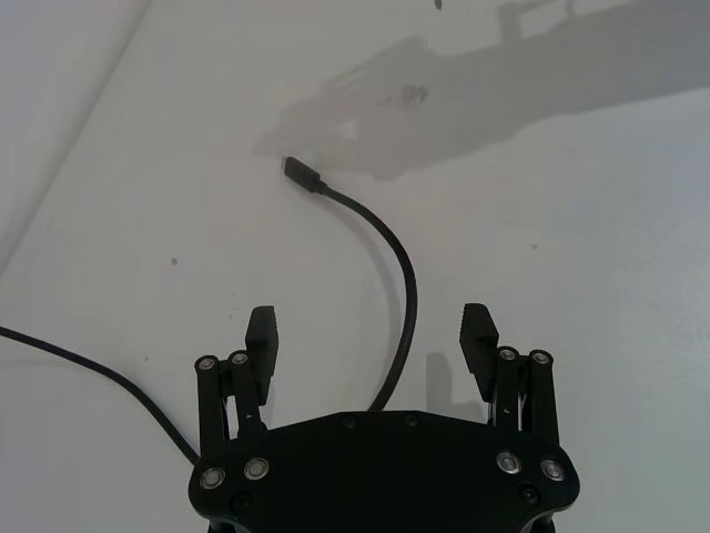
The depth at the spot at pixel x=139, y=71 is 35.7 cm.
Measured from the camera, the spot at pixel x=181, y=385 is 21.6 cm away.
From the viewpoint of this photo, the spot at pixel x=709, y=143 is 21.1 cm away.
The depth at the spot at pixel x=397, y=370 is 19.6 cm.
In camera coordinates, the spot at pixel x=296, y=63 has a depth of 30.7 cm.
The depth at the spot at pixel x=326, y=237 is 23.8 cm.
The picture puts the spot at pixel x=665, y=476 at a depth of 15.9 cm.
